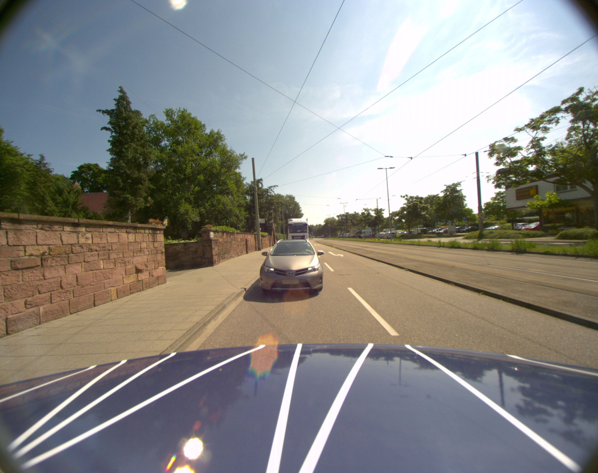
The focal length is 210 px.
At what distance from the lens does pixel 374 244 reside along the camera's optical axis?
26.8 meters

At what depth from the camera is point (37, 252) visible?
148 inches

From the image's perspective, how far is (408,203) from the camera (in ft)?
141

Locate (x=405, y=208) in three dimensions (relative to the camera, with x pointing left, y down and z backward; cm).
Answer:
(-2249, -649, -4468)

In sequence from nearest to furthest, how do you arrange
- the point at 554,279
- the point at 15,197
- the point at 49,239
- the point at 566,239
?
the point at 49,239 < the point at 554,279 < the point at 566,239 < the point at 15,197

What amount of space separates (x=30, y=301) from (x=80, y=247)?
1242 millimetres

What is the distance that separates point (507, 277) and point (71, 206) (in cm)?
3008

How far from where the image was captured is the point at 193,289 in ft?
22.5

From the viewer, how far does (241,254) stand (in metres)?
17.6

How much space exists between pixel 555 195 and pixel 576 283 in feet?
92.8

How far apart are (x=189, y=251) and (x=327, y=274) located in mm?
8126

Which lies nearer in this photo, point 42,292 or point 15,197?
point 42,292

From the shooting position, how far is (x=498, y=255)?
37.5 feet

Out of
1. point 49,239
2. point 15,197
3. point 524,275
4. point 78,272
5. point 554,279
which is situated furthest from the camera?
point 15,197

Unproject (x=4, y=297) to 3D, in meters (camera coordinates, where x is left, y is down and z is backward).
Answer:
(4.66, 0.93, -3.30)

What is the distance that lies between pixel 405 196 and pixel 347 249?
29.7 m

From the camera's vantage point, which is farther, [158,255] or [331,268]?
[331,268]

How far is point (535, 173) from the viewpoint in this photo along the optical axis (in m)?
17.4

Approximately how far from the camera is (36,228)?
3.74 m

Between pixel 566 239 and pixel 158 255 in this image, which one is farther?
pixel 566 239

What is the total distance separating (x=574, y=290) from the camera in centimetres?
510

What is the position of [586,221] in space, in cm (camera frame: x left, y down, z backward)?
(-3084, -187, -2264)

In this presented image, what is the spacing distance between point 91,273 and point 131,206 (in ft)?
33.3
